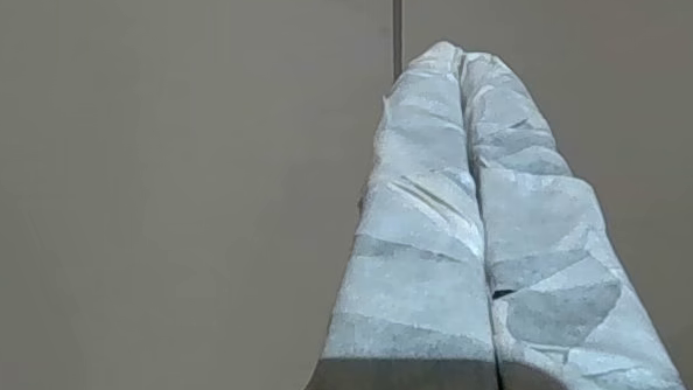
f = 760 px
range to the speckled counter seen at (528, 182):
No speckled counter in this image.
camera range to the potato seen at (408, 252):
Potato not found.
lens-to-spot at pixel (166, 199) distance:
51.3 centimetres.
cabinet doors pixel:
(112, 41)
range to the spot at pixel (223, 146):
47.0 centimetres.
